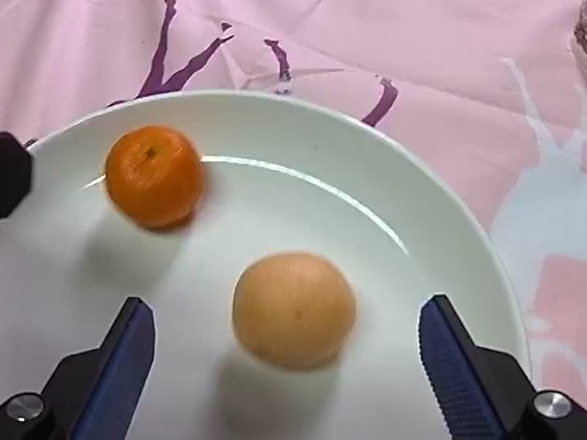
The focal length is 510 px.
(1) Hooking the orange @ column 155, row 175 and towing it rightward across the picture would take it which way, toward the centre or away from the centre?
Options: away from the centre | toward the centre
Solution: toward the centre
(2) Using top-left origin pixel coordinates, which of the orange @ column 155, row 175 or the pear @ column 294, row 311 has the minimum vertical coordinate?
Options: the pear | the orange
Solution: the orange
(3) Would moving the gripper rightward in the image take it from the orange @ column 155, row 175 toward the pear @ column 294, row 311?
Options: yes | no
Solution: yes
